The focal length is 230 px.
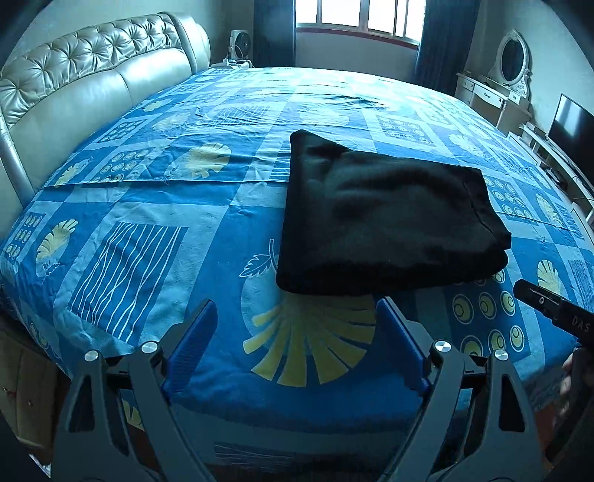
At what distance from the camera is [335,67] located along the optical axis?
230.1cm

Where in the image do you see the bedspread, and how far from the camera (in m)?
[208, 207], 0.292 m

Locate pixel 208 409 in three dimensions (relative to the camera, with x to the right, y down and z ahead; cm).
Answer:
(-7.1, 13.8, 13.6)

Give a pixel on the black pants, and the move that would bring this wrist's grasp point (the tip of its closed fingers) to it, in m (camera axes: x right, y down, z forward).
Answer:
(382, 219), offset (0.084, -0.054, 0.083)

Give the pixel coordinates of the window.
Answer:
(358, 16)

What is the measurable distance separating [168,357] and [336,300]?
16.1 cm

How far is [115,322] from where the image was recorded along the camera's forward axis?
0.568 feet

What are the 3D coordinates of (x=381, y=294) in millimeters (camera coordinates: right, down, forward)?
(80, 53, 203)

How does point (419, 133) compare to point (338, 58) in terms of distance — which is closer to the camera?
point (419, 133)

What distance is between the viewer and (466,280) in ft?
0.662

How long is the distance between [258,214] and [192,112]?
0.581 metres

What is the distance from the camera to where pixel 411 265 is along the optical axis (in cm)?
18.0

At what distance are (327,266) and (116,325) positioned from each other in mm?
224

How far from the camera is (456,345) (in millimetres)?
166

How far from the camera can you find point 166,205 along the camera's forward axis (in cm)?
29.6

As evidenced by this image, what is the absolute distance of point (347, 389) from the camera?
150mm

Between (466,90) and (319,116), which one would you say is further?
(466,90)

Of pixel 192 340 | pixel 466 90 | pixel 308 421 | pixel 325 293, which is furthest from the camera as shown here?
pixel 466 90

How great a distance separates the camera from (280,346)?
0.576 ft

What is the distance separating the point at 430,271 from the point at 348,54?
3.122 meters
